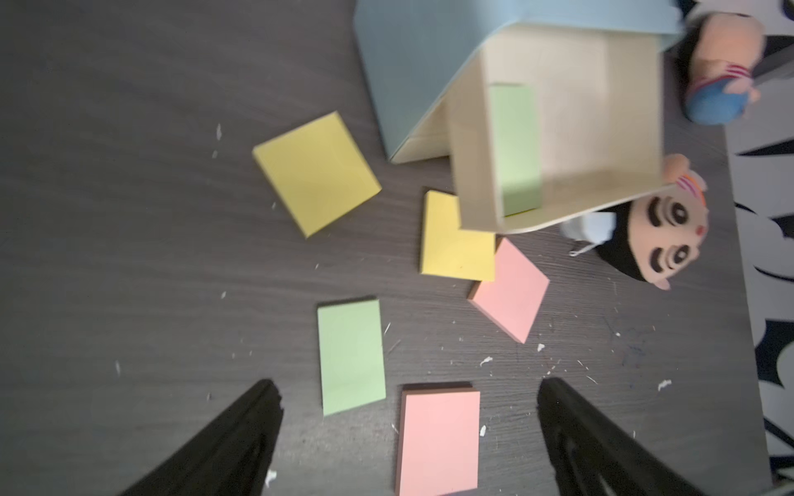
- What's the depth to the plush toy @ (x=651, y=246) (cm)? Digits only.
= 30.3
- My fingers vs the plush toy @ (x=651, y=246): how far apart, left to right (cm)?
= 27.1 to the right
